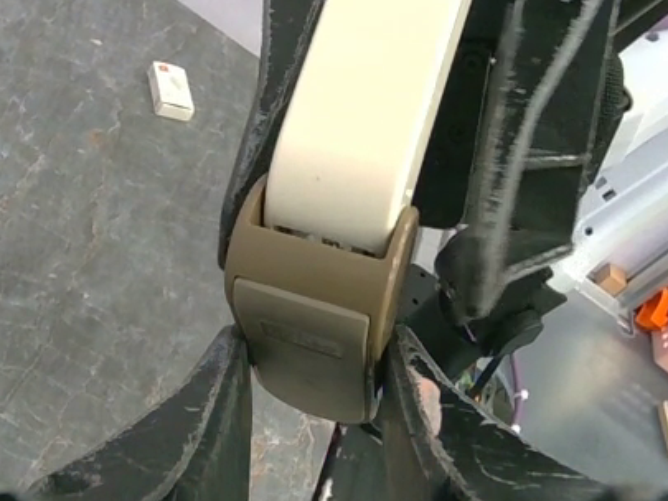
- nearer the camera, the spot at pixel 68,61 or the spot at pixel 2,455: The spot at pixel 2,455
- the spot at pixel 268,462 range from camera: 45.7 cm
- estimated depth of the spot at pixel 419,43: 11.6 cm
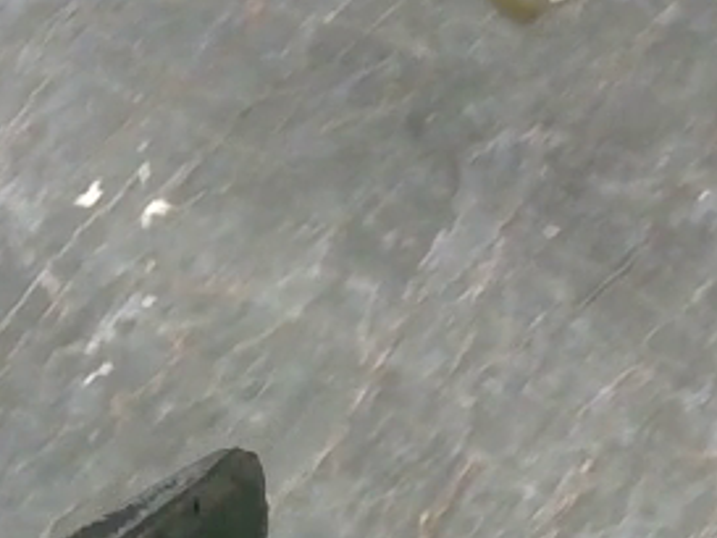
- nearer the camera, the spot at pixel 542,352 or the spot at pixel 542,59: The spot at pixel 542,352
- the spot at pixel 59,14 range from camera: 51.3 cm
- estimated depth of the spot at pixel 3,484: 40.3 cm
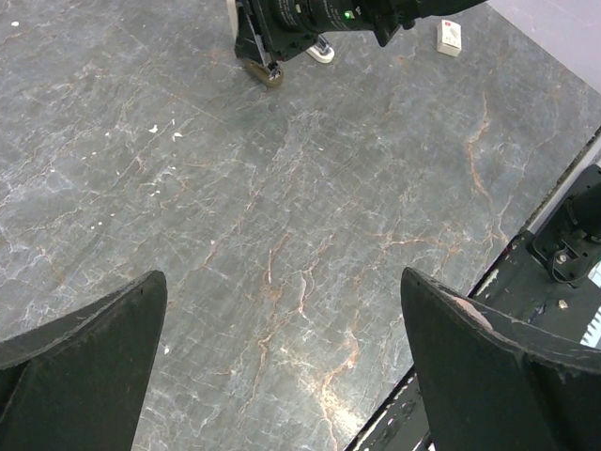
- nearer the camera, the spot at pixel 408,23 or the spot at pixel 239,41: The spot at pixel 408,23
- the spot at pixel 593,314 range from camera: 45.4 cm
- estimated depth of the spot at pixel 431,243: 44.7 cm
